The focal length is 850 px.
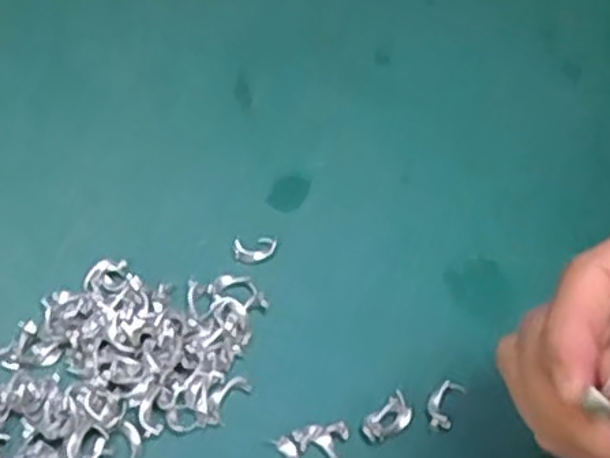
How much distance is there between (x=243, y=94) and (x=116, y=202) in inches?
3.55

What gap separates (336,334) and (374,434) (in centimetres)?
4.5

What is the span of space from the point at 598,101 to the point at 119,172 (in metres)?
0.250

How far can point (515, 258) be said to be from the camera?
1.235ft

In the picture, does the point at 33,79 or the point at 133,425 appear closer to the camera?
the point at 133,425

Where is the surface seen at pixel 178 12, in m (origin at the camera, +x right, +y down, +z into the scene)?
(-0.068, -0.115, 0.448)

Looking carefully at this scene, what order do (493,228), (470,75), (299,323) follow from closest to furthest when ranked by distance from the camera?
(299,323) → (493,228) → (470,75)

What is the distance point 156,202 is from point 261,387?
3.86 inches

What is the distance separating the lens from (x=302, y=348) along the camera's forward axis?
341mm

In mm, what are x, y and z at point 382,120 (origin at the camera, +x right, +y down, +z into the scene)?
(38, -53, 418)

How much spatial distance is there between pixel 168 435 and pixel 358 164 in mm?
157

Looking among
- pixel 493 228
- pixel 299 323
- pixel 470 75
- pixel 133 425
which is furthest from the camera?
pixel 470 75

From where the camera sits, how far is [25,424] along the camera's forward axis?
307 millimetres

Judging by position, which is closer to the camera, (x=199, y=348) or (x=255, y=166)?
(x=199, y=348)

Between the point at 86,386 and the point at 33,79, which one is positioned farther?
the point at 33,79

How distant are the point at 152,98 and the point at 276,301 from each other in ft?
0.411

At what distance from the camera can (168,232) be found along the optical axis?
365 mm

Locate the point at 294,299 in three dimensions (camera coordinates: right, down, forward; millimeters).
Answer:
(-5, 29, 352)

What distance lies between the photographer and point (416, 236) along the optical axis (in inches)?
14.91

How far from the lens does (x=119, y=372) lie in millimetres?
318

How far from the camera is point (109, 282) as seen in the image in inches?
13.65

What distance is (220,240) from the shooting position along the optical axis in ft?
1.197

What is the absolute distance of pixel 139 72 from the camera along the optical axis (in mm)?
417
